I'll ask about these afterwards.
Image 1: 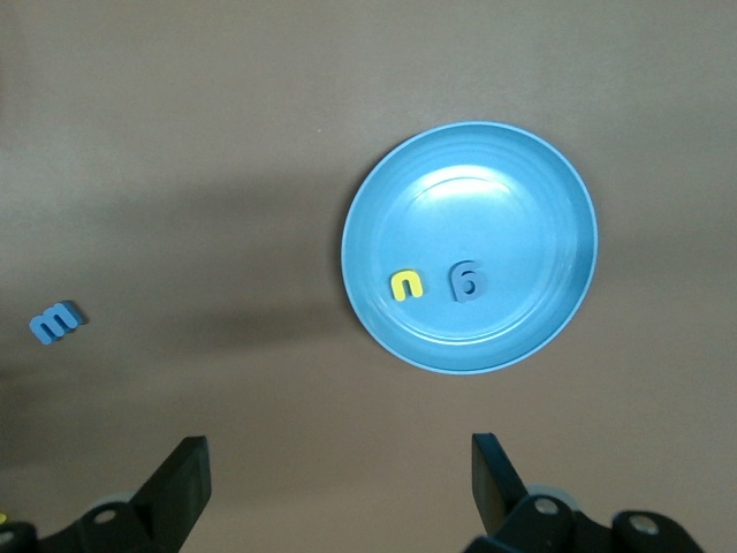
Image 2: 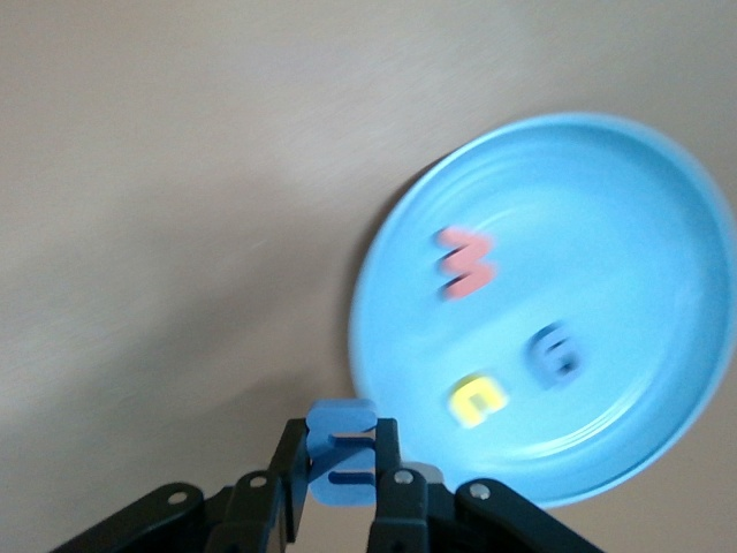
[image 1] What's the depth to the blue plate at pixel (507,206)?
around 0.352 metres
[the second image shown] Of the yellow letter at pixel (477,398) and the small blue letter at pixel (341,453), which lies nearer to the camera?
the small blue letter
